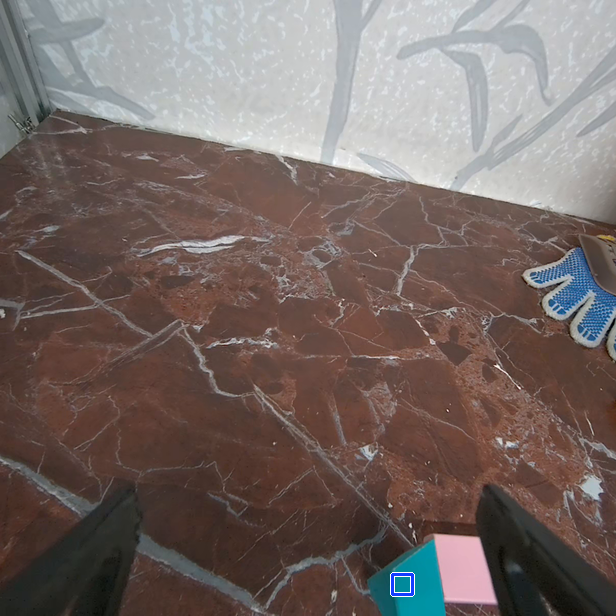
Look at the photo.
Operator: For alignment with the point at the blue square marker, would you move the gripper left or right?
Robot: right
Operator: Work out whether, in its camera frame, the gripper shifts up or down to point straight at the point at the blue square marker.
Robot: down
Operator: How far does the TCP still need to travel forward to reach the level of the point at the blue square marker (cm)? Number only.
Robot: 3.3
